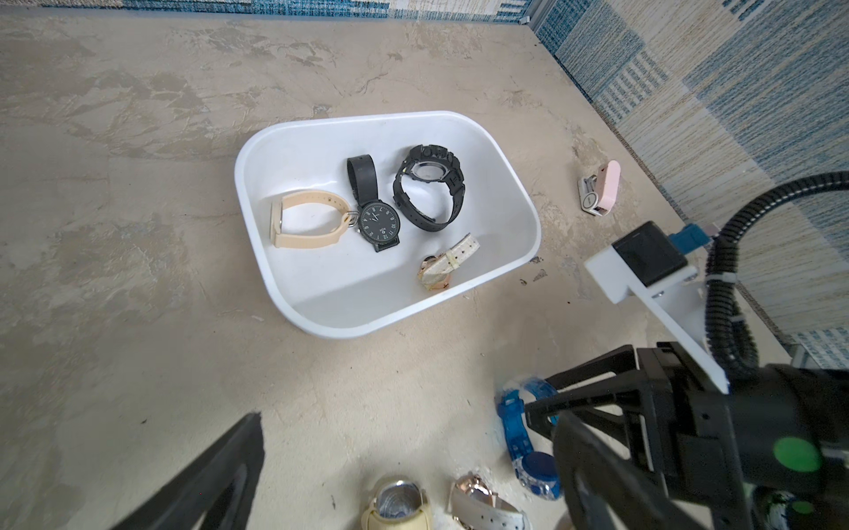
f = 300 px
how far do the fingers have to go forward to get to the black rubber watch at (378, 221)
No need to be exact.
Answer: Looks like 8 in.
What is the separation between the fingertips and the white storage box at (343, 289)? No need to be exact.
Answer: 7 in.
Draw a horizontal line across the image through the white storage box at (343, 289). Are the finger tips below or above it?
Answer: In the image, the finger tips are below the white storage box at (343, 289).
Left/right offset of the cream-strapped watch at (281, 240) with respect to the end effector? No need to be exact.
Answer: Approximately 4 in to the left.
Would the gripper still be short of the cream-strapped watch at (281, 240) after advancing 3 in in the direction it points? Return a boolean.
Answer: True
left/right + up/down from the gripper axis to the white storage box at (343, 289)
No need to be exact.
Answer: Shift 2 in to the left and 2 in down.
